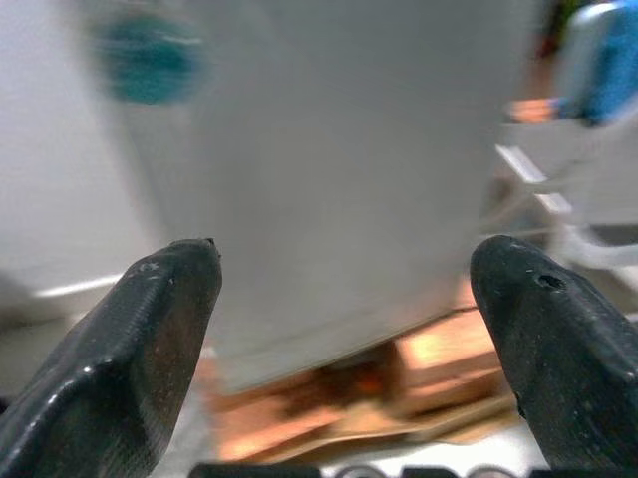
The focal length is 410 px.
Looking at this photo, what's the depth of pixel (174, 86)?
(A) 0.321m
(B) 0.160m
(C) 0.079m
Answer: (A) 0.321m
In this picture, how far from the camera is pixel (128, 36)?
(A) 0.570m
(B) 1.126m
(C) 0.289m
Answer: (C) 0.289m
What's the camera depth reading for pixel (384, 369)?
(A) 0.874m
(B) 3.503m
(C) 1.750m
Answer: (A) 0.874m
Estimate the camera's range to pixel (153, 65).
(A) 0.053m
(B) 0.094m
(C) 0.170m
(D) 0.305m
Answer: (D) 0.305m
